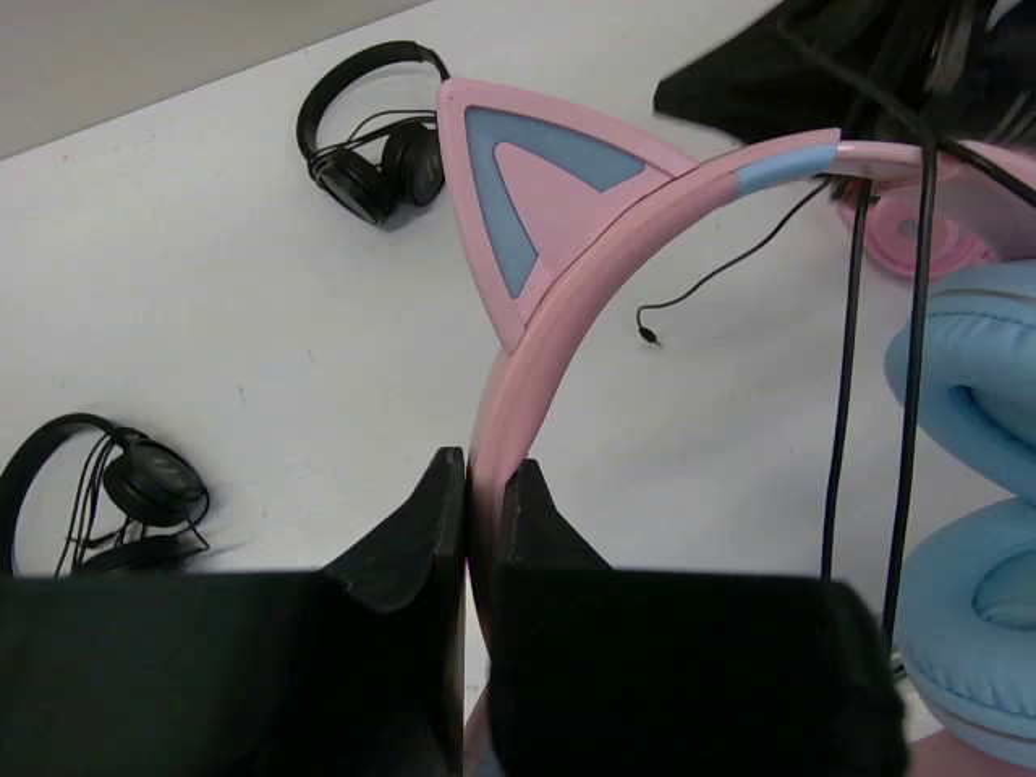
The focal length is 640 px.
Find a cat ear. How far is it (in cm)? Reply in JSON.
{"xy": [544, 170], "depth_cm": 12.0}
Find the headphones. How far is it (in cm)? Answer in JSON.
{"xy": [408, 178], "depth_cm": 53.0}
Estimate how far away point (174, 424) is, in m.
0.526
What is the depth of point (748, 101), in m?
0.249
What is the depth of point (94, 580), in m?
0.034
